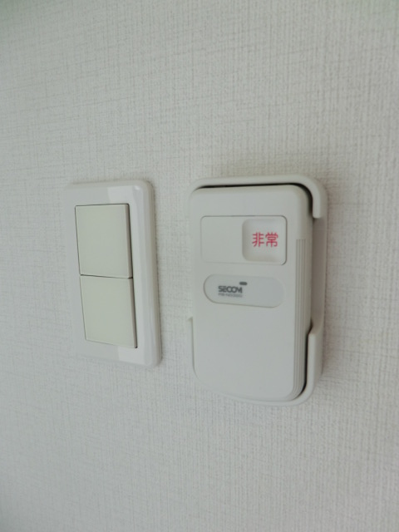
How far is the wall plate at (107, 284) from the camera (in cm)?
23.8
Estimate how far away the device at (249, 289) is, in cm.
19.3
